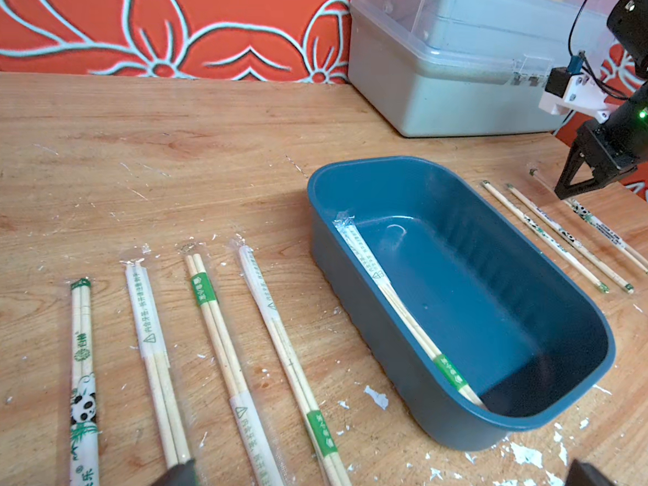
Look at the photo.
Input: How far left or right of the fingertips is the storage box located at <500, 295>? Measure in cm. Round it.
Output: right by 11 cm
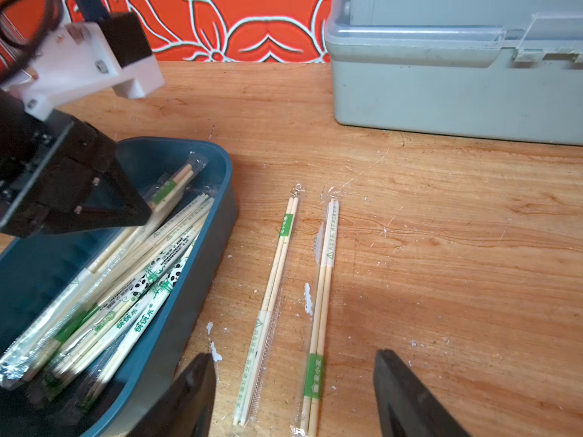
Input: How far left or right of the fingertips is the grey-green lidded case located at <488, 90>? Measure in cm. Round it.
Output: right by 20 cm
